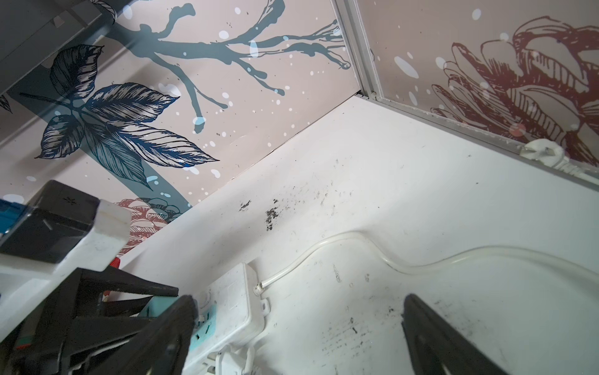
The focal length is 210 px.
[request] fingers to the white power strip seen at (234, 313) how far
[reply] roughly 17.0 centimetres
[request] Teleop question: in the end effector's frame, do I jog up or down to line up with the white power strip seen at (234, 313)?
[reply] down
